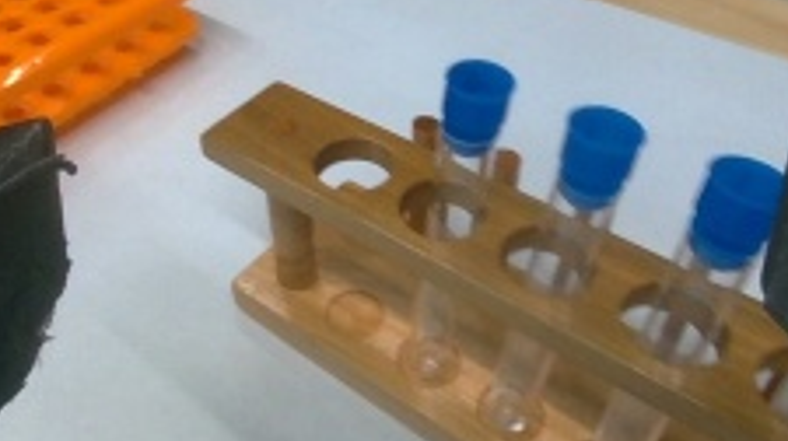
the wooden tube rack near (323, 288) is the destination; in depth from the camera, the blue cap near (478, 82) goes farther
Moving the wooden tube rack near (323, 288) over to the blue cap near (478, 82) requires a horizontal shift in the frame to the right.
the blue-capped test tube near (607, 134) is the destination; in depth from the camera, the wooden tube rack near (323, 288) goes closer
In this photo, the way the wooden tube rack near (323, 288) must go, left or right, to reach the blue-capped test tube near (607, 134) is right.
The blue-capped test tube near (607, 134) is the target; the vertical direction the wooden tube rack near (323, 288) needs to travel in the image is up.
